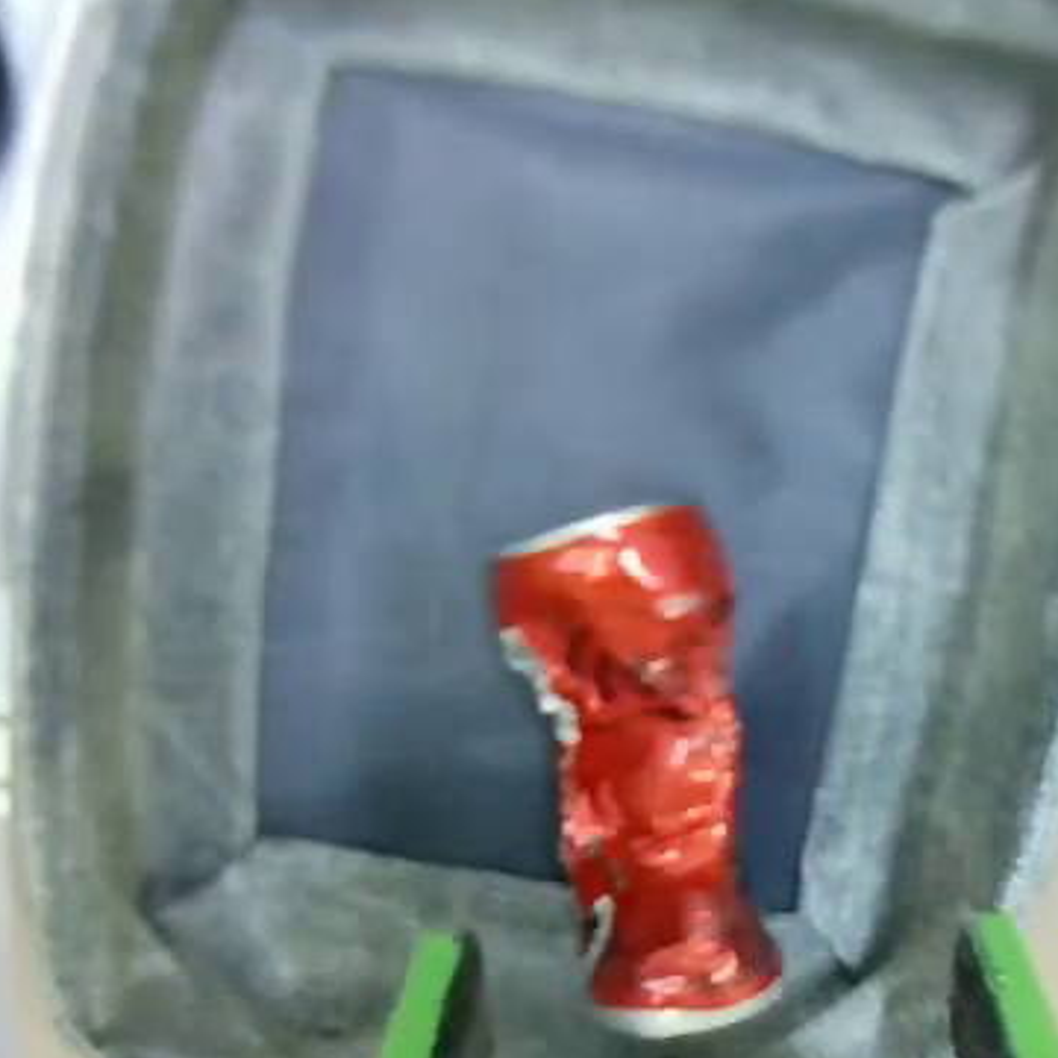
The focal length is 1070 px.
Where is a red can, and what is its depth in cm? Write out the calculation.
Position in the image: (648, 768)
Edges: (600, 515), (686, 1028)
Span in pixels = sqrt((686 - 600)^2 + (1028 - 515)^2) = 520 px
True span ≈ 11.5 cm
Depth = focal length * true span / span in pixels = 1070 * 11.5 / 520 = 23.7 cm
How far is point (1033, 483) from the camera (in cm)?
24.3
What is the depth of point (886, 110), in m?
0.24
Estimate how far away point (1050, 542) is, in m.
0.23
